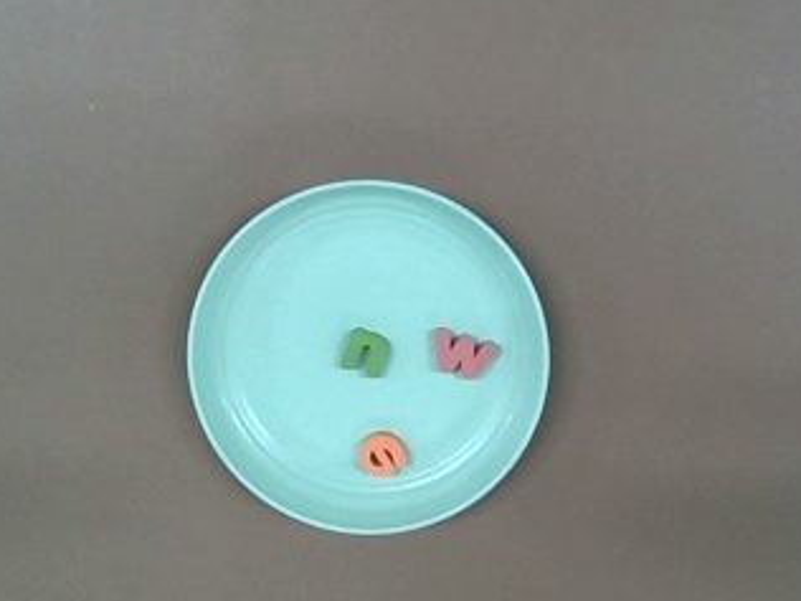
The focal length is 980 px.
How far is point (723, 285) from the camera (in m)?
0.551
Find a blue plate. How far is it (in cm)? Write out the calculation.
Position in the image: (394, 262)
Edge pixels: (188, 357), (548, 357)
Apparent span = 548 - 188 = 360 px
Physical span ≈ 19.9 cm
Distance = focal length · physical span / apparent span = 980 · 19.9 / 360 = 54.2 cm
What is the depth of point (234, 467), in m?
0.552
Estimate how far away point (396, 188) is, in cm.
53.1
